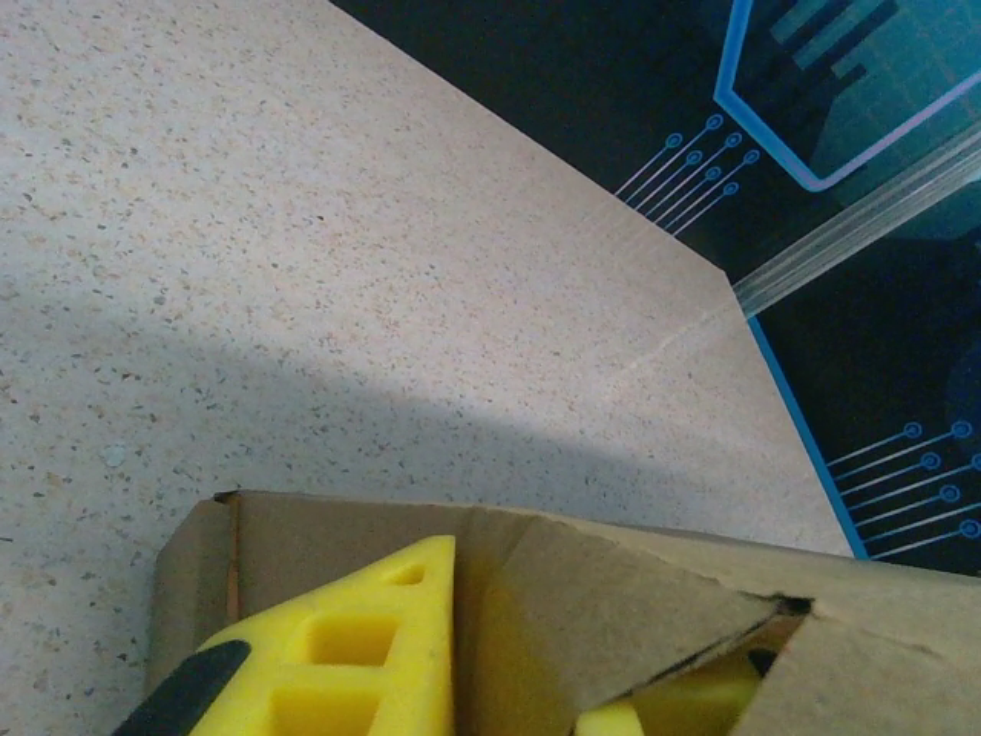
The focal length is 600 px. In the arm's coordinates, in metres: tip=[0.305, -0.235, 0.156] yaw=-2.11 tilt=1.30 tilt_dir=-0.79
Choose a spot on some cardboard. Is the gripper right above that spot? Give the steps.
Cardboard: pixel (577, 612)
Where the gripper would land: (175, 728)
Offset right in the image ≈ -0.011 m (measured parallel to the ground, though from here the point appears right of the landing spot)
Offset up in the image ≈ -0.013 m (measured parallel to the ground, though from here the point appears above the landing spot)
Image right, in the arm's axes = (cos(yaw), sin(yaw)) = (cos(-2.11), sin(-2.11)) = (-0.513, -0.858)
Image up, in the arm's axes = (-sin(yaw), cos(yaw)) = (0.858, -0.513)
Move = offset right * image right + offset up * image up = -0.011 * (-0.513, -0.858) + (-0.013) * (0.858, -0.513) = (-0.006, 0.016) m
Goal = tip + move = (0.305, -0.235) + (-0.006, 0.016) = (0.299, -0.219) m
Distance to move = sqrt((-0.006)^2 + 0.016^2) = 0.017 m
Lined up (within 0.02 m)? 0.017 < 0.02, so yes
